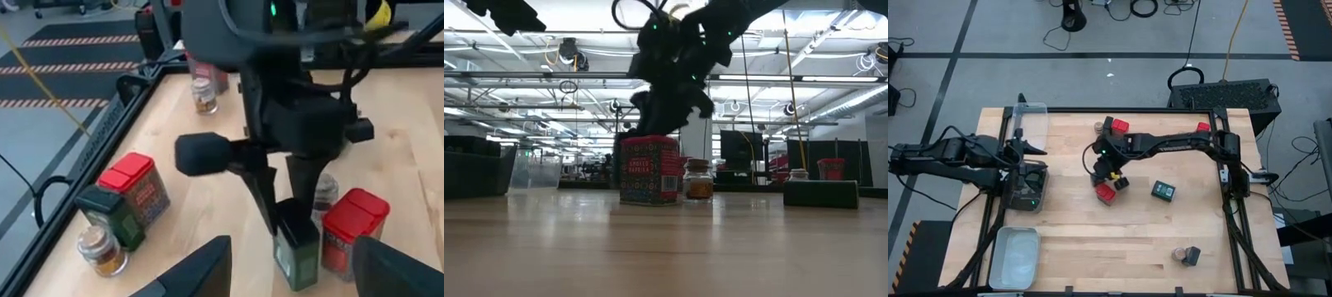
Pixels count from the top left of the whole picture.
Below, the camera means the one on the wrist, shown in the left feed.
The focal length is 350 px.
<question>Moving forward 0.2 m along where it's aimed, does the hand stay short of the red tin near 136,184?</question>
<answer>yes</answer>
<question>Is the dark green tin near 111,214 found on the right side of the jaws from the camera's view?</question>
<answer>no</answer>
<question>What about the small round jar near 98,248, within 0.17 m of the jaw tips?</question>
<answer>no</answer>
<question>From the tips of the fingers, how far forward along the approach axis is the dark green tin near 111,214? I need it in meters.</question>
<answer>0.27 m</answer>
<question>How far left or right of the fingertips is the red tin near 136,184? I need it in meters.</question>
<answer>0.16 m to the left</answer>
